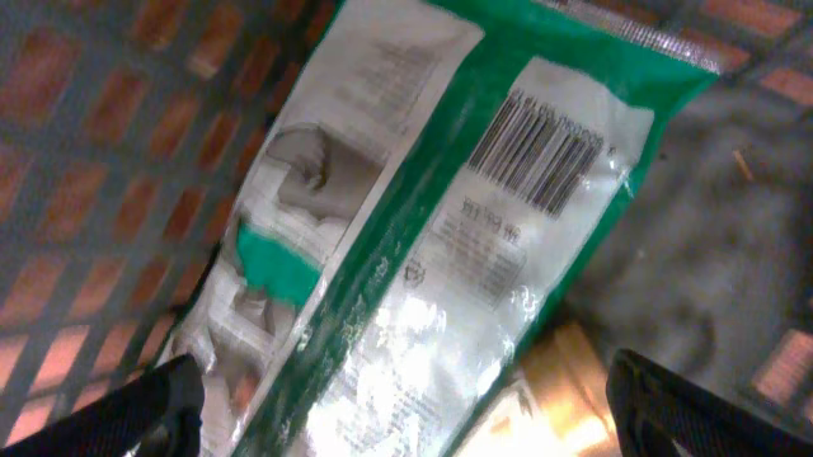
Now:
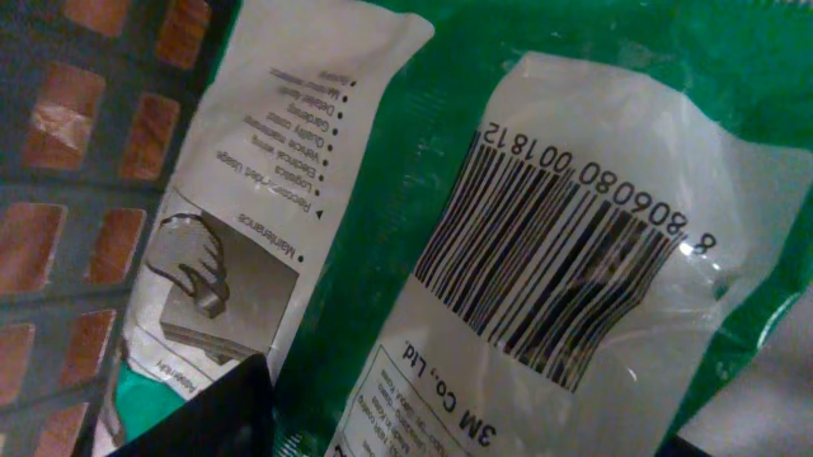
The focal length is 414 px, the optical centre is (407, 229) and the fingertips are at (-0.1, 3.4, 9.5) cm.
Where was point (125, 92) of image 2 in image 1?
[252, 33]
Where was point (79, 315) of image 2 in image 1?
[184, 188]
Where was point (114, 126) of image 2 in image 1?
[239, 56]
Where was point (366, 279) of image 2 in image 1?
[432, 169]
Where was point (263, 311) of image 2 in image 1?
[355, 188]
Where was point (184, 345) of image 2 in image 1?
[295, 207]
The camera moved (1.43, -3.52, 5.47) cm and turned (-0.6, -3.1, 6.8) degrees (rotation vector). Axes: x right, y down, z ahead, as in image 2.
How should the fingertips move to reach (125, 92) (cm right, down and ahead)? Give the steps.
Match in image 1: (252, 33)
Lens distortion: small
Corrected for the turn = (252, 33) rotated by (0.6, 3.1, -6.8) degrees = (255, 50)
Shift in x = 255 - 125 = 130 px
Pixels from centre = 255 - 407 = -152 px
Depth = (focal length · move right - pixels from centre · move ahead) / shift = (414 · 1.43 - (-152) · 5.47) / 130 = (592.02 - (-831.44)) / 130 = 1423.46 / 130 = 10.9 cm
Right of the camera = (x - centre x) · depth / focal length = (125 - 407) · 10.9 / 414 = -7.4 cm
Down from the camera = (y - centre y) · depth / focal length = (92 - 229) · 10.9 / 414 = -3.6 cm
Offset = (right, down, depth) - fingertips = (-7.4, -3.6, 10.9) - (-0.1, 3.4, 9.5) = (-7.3, -7.0, 1.4) cm
Between the fingers? no
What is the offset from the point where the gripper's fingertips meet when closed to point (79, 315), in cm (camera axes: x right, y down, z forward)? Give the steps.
Match in image 1: (184, 188)
Lens distortion: small
Corrected for the turn = (184, 188) rotated by (0.6, 3.1, -6.8) degrees = (209, 209)
Shift in x = 209 - 79 = 130 px
Pixels from centre = 209 - 407 = -198 px
Depth = (focal length · move right - pixels from centre · move ahead) / shift = (414 · 1.43 - (-198) · 5.47) / 130 = (592.02 - (-1083.06)) / 130 = 1675.08 / 130 = 12.9 cm
Right of the camera ≈ -10.4 cm
Down from the camera ≈ 2.7 cm
Offset = (right, down, depth) - fingertips = (-10.4, 2.7, 12.9) - (-0.1, 3.4, 9.5) = (-10.3, -0.7, 3.4) cm
Between the fingers? no
